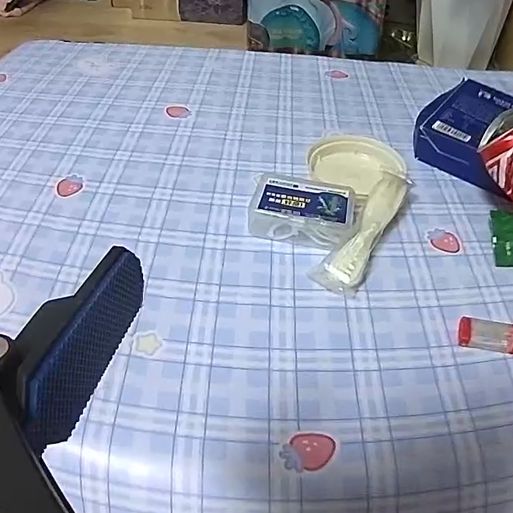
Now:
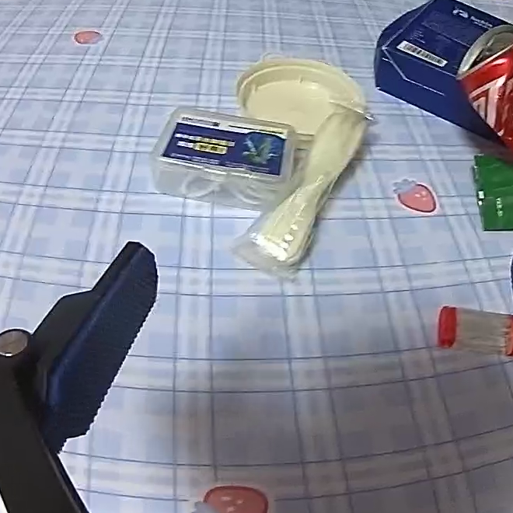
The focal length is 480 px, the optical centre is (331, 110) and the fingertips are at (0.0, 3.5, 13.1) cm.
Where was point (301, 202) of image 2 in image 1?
[360, 243]
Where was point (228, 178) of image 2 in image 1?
[305, 225]
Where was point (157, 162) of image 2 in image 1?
[252, 213]
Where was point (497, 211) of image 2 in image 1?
[506, 251]
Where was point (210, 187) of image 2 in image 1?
[291, 232]
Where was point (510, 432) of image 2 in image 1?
[510, 406]
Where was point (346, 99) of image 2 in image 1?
[391, 168]
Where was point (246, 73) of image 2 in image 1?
[313, 146]
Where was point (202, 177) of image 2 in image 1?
[286, 225]
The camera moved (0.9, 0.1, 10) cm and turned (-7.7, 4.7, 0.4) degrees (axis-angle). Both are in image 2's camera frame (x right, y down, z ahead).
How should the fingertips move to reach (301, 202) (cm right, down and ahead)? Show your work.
Match in image 1: (360, 243)
Lens distortion: too large to triangulate
Depth by eye ≈ 25.0 cm
Right of the camera = (x - centre x) * depth / focal length = (301 - 331) * 25.0 / 480 = -1.6 cm
Down from the camera = (y - centre y) * depth / focal length = (202 - 110) * 25.0 / 480 = 4.8 cm
Offset = (right, down, depth) - fingertips = (-1.6, 4.8, 25.0) - (0.0, 3.5, 13.1) = (-1.6, 1.3, 11.9) cm
Would the fingertips close on that exact spot? no
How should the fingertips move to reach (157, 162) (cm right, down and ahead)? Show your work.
Match in image 1: (252, 213)
Lens distortion: too large to triangulate
Depth by eye ≈ 24.8 cm
Right of the camera ≈ -9.5 cm
Down from the camera ≈ 2.9 cm
Offset = (right, down, depth) - fingertips = (-9.5, 2.9, 24.8) - (0.0, 3.5, 13.1) = (-9.5, -0.6, 11.7) cm
Would the fingertips close on that exact spot? no
